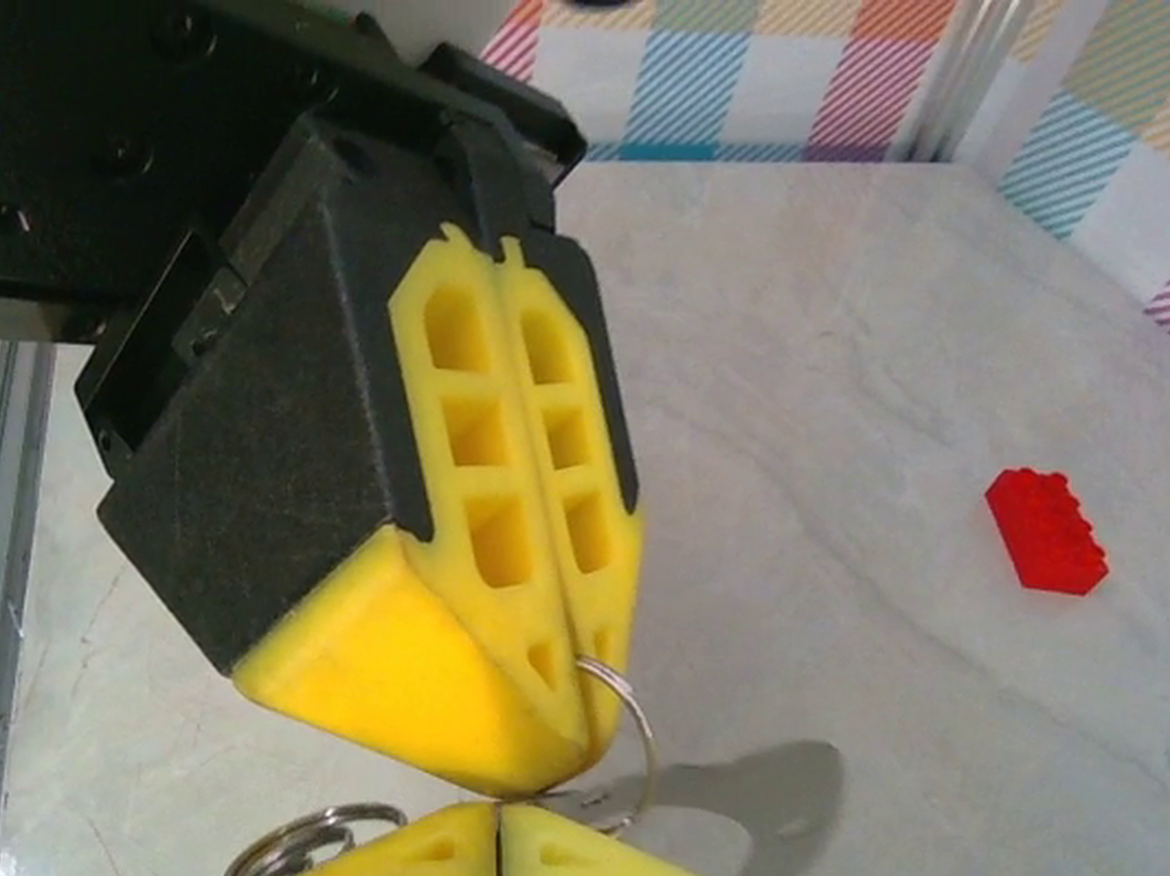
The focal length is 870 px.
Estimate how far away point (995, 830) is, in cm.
32.4
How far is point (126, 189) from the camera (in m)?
0.097
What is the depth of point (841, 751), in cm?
33.9
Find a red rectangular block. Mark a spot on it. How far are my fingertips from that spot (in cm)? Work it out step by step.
Where the fingertips would meet: at (499, 855), depth ≈ 9.3 cm
Red rectangular block: at (1045, 530), depth ≈ 41.0 cm
Forward = object depth - fingertip depth = 41.0 - 9.3 = 31.7 cm
Right of the fingertips ≈ 26.7 cm
Down from the fingertips ≈ -3.5 cm
Straight-line distance = sqrt(forward^2 + right^2 + down^2) = sqrt(31.7^2 + 26.7^2 + (-3.5)^2) = 41.6 cm
